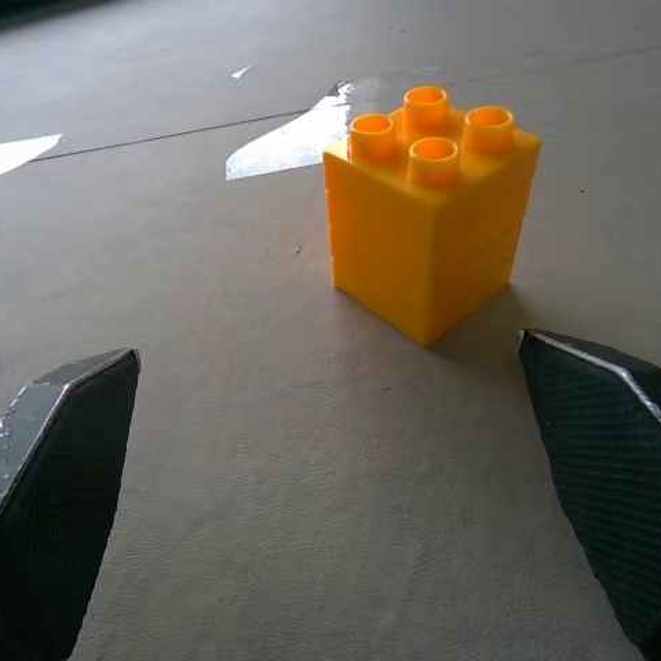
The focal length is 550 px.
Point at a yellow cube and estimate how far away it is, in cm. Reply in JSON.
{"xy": [430, 207], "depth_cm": 10.3}
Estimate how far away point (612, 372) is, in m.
0.073
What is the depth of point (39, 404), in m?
0.071
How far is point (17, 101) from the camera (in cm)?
27.5
